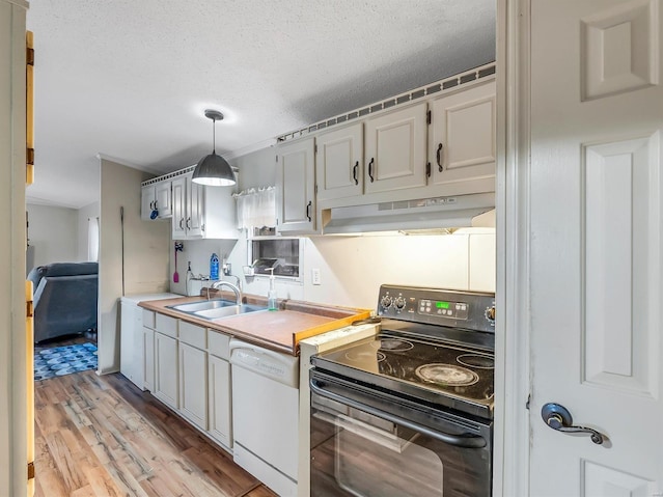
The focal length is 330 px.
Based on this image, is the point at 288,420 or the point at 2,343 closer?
the point at 2,343

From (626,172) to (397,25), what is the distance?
3.36ft

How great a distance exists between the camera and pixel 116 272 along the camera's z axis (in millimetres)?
3537

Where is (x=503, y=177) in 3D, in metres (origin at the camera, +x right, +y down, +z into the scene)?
(0.49, -0.20, 0.93)

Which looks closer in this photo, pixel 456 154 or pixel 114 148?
pixel 456 154

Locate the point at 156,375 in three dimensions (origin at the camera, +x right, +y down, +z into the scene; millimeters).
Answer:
(-1482, 1070, 2779)

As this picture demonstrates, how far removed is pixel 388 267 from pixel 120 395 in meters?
2.78

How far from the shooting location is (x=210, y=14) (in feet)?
4.41

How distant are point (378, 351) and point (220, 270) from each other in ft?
6.97

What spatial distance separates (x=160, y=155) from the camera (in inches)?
130

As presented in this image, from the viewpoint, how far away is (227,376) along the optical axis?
6.62 feet

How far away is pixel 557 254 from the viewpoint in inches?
33.3

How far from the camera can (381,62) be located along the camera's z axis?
1598 millimetres

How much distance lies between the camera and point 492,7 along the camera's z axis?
1220 mm

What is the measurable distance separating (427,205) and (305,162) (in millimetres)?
787

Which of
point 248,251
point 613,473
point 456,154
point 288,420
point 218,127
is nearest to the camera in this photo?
point 613,473

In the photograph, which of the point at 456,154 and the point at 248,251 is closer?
the point at 456,154

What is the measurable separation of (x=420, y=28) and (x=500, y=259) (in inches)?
40.8

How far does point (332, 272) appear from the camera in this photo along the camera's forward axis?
2.28 metres

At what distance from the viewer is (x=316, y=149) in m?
1.84

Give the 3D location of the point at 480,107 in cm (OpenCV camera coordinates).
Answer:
(58, -55, 128)

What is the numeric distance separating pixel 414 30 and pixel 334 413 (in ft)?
5.34

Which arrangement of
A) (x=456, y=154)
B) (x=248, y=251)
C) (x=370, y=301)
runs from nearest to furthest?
(x=456, y=154)
(x=370, y=301)
(x=248, y=251)
